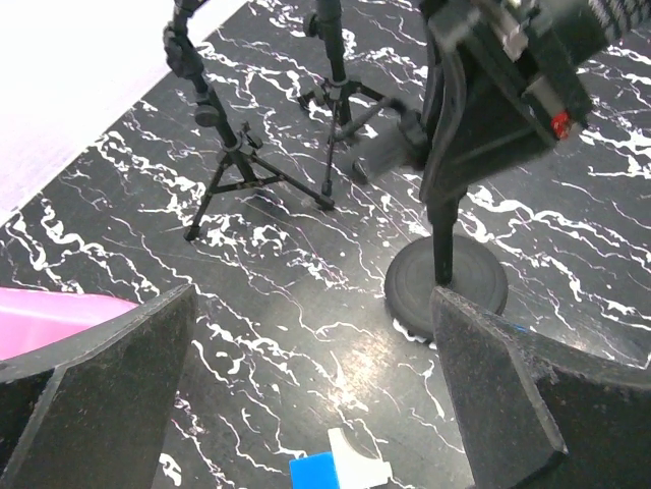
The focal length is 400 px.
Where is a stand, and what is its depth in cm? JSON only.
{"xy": [475, 275], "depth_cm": 38.0}
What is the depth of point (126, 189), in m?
0.53
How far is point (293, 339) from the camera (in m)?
0.41
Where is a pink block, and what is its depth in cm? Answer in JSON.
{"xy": [37, 318], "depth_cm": 27.7}
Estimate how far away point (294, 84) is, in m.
0.56
